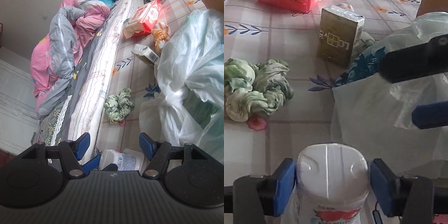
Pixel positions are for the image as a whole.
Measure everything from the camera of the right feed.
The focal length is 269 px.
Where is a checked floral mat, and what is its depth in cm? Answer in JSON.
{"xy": [230, 144], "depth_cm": 23.4}
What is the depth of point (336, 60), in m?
0.36
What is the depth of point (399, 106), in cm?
22.2
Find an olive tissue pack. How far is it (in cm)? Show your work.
Position in the image: (339, 35)
Opposite edges: (318, 31), (359, 41)
Size in the image = sqrt((359 - 318)^2 + (41 - 31)^2) = 42 px
Actual size ≈ 5.6 cm
Depth = focal length * actual size / size in the image = 269 * 5.6 / 42 = 35.9 cm
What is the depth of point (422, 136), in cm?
21.3
